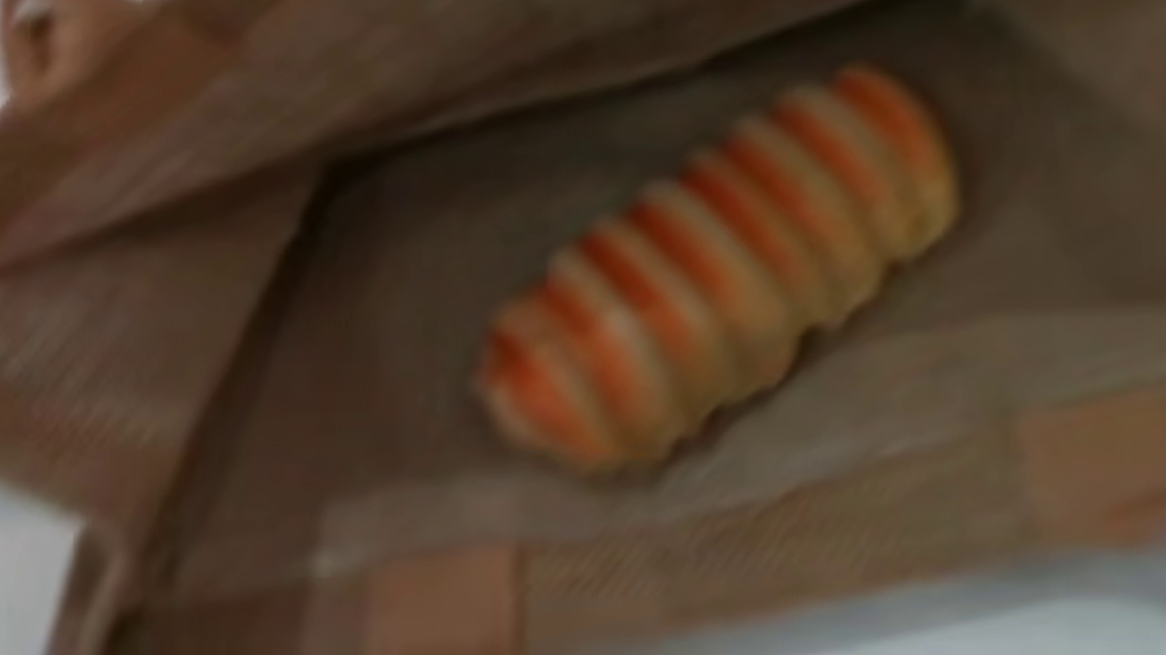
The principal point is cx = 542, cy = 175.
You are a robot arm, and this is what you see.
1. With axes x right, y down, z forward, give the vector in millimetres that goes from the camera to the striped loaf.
[34, 34, 311]
